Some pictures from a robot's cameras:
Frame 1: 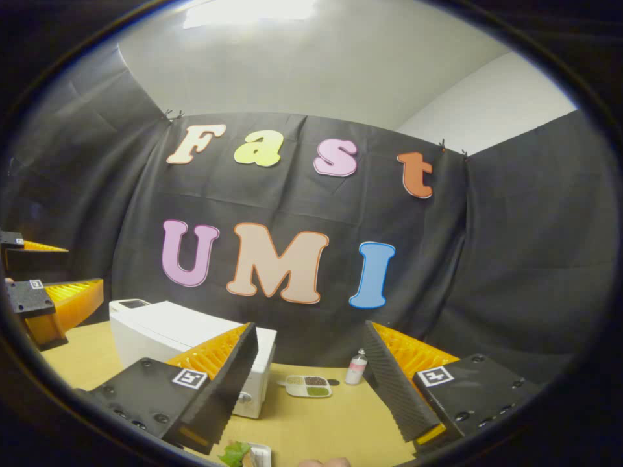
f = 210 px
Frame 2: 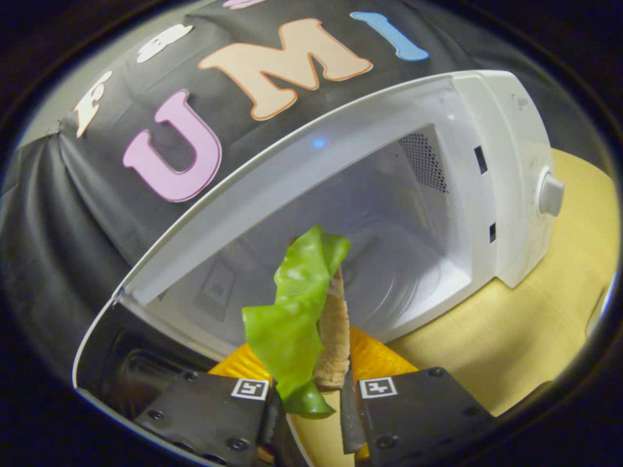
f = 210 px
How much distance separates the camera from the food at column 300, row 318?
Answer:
I'd say 0.080m.
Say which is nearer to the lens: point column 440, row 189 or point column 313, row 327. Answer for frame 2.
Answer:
Point column 313, row 327 is nearer the lens.
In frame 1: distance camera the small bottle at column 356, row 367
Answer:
I'd say 0.584m.
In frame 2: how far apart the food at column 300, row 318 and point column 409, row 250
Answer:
Close to 0.211m.
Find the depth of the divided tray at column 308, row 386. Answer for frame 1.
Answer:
Approximately 0.536m.
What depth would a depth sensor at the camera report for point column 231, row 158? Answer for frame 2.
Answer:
About 0.441m from the camera.
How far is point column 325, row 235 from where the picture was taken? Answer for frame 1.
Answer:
Looks like 0.800m.
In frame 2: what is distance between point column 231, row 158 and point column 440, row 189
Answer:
Somewhere around 0.453m.
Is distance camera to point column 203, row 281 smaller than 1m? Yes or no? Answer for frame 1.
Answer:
Yes.
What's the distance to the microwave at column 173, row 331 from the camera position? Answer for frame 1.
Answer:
That's 0.379m.
